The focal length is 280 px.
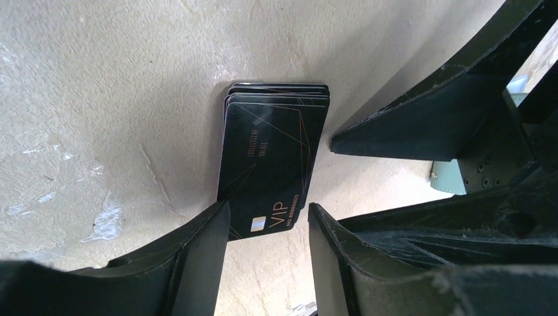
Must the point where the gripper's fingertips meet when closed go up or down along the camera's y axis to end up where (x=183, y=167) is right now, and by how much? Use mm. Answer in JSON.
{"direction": "up", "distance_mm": 21}

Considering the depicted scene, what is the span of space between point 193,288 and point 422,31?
0.183 m

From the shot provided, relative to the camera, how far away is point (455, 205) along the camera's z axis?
0.103 metres

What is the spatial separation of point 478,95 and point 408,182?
13.7 cm

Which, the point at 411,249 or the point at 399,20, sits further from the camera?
the point at 399,20

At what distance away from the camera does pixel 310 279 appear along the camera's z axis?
26.5cm

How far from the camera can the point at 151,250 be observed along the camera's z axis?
0.081m

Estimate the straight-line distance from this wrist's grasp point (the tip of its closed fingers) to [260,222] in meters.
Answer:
0.025

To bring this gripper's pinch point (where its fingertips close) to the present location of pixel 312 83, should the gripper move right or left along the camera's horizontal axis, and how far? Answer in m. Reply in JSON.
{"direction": "right", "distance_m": 0.023}

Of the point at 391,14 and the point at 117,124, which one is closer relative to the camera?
the point at 117,124

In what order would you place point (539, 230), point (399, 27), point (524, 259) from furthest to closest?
1. point (399, 27)
2. point (524, 259)
3. point (539, 230)

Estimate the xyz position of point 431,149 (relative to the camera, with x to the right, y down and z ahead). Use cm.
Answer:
(8.8, -0.6, 16.6)

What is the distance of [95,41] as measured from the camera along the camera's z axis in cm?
9.7

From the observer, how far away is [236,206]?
0.155m

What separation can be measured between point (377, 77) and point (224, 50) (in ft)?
0.319

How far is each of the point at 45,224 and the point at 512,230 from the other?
0.177 m

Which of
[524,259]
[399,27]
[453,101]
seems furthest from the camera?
[399,27]

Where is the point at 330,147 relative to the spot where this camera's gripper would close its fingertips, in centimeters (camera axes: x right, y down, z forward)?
(3.8, -3.3, 3.0)

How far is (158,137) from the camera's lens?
12.5 cm

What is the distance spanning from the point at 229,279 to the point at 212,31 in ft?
0.542

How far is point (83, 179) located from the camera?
0.118 meters

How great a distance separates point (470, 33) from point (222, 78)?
0.177 metres

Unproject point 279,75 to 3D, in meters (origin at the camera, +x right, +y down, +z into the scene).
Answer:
(-0.002, -0.042, 0.138)

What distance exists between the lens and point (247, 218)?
164mm

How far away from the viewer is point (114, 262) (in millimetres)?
70

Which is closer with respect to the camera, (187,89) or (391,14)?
(187,89)

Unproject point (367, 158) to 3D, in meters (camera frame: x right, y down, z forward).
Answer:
(0.062, -0.002, 0.209)
